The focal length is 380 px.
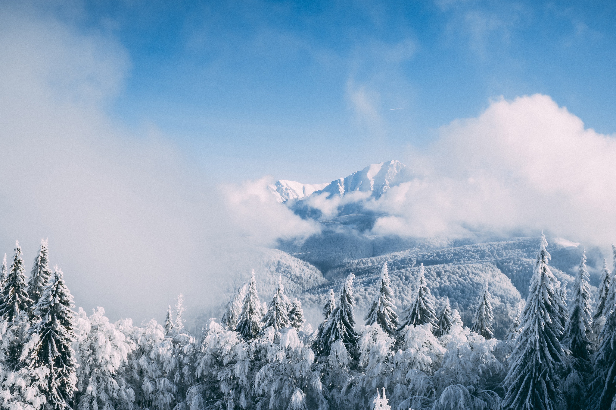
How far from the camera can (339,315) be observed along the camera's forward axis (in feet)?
102

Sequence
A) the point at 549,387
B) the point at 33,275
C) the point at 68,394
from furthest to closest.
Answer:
the point at 33,275 > the point at 68,394 > the point at 549,387

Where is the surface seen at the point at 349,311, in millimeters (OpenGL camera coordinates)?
(3515, -9010, -31708)

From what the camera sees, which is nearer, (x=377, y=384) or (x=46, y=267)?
(x=377, y=384)

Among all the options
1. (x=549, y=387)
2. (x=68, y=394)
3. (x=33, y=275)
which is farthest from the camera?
(x=33, y=275)

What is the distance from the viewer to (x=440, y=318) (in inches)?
1760

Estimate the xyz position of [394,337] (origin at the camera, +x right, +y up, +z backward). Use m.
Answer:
(7.10, -10.90, -30.69)

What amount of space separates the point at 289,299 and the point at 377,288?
14018 millimetres

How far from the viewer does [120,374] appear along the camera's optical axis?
30.2 meters

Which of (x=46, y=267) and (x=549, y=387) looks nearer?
(x=549, y=387)

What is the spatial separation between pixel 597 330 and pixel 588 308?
1.74m

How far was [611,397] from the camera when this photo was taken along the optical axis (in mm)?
22642

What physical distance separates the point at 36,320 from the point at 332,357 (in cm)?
2227

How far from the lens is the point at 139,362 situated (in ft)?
101

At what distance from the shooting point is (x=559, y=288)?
91.7 ft

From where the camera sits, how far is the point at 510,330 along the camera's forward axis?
145ft

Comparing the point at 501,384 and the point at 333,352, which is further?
the point at 333,352

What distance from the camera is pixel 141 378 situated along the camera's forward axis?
1254 inches

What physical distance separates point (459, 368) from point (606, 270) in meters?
12.8

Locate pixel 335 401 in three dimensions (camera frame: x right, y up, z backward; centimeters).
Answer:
(203, -1450, -2770)

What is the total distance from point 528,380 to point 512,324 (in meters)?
29.0

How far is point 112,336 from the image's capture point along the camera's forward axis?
1187 inches

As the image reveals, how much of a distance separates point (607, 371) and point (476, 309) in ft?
79.2
